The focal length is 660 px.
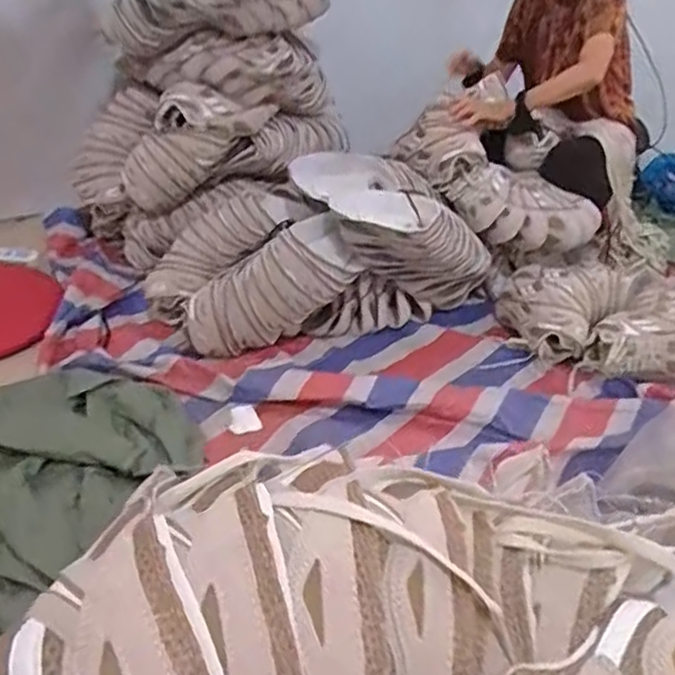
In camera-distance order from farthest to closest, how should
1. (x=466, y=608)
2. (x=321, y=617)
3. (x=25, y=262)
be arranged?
(x=25, y=262) → (x=466, y=608) → (x=321, y=617)

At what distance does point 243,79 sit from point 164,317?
616mm

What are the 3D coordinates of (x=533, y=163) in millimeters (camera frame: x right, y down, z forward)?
(510, -452, 1723)

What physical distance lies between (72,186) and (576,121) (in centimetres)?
138.7

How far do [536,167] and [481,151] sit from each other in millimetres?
173

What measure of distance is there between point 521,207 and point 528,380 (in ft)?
1.477

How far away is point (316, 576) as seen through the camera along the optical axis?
251mm

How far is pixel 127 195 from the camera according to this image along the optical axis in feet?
5.760

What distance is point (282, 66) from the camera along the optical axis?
5.375 feet

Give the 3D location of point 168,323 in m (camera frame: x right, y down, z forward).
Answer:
(-0.380, -0.031, 1.488)

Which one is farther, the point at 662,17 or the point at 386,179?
the point at 662,17

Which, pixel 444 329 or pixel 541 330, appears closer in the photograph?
pixel 541 330

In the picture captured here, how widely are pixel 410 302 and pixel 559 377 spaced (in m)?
0.371

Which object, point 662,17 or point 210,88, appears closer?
point 210,88

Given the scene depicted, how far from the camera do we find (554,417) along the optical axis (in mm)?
1272

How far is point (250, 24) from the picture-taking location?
159.2 cm

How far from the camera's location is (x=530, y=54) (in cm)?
179.9

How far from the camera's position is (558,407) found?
1297 millimetres

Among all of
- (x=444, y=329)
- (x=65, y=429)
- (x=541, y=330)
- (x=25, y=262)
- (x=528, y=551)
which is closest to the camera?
(x=528, y=551)

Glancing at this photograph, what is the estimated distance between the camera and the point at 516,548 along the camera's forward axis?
1.015 feet

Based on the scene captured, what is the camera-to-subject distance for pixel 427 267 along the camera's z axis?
148.2 cm

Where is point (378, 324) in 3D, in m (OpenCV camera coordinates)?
(0.096, -0.030, 1.557)

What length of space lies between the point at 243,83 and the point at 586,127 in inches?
36.12
